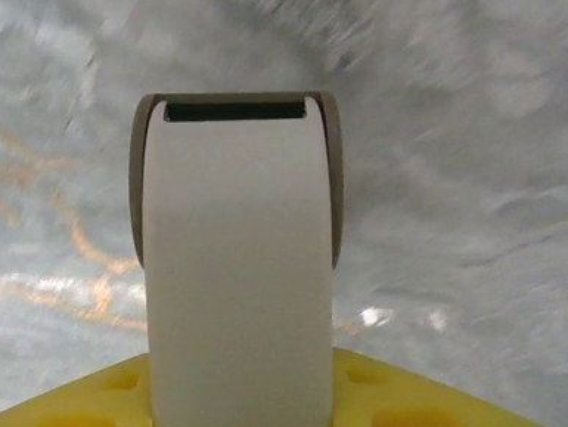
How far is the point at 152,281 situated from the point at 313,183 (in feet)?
0.07

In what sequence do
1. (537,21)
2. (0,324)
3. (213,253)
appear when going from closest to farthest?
1. (213,253)
2. (537,21)
3. (0,324)

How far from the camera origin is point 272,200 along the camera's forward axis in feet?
0.22

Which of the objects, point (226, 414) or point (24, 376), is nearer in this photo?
point (226, 414)

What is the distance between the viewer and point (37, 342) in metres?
0.14

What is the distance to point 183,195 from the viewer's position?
0.220 feet

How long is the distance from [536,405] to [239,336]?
0.10 meters

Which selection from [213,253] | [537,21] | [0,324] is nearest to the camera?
[213,253]

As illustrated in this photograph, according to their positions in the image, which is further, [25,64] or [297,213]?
[25,64]

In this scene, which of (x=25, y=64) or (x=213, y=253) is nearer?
(x=213, y=253)

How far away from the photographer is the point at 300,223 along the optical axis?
6.8cm

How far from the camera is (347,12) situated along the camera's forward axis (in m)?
0.11

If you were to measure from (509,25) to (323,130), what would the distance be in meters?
0.06

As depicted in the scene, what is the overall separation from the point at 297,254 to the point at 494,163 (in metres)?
0.07

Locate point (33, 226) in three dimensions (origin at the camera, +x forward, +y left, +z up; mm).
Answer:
(129, 58, -3)

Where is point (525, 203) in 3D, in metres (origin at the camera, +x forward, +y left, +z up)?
(0.126, -0.051, 0.002)

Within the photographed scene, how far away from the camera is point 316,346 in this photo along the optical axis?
0.224ft

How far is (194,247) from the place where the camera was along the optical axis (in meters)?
0.07

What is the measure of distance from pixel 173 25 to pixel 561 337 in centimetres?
11.0

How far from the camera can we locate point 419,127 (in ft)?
0.40

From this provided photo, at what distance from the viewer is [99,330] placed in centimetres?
13.8

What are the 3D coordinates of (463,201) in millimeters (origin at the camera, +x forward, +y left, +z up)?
(126, -38, 3)

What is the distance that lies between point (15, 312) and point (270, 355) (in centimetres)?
9.3
